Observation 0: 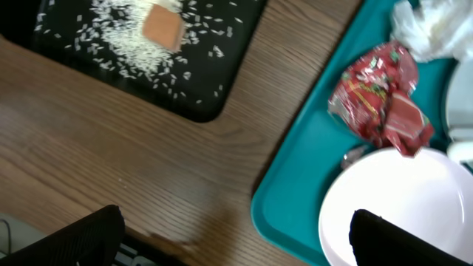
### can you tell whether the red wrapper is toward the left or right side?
right

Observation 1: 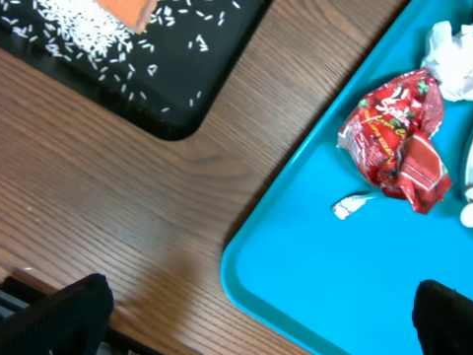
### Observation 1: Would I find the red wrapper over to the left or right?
right

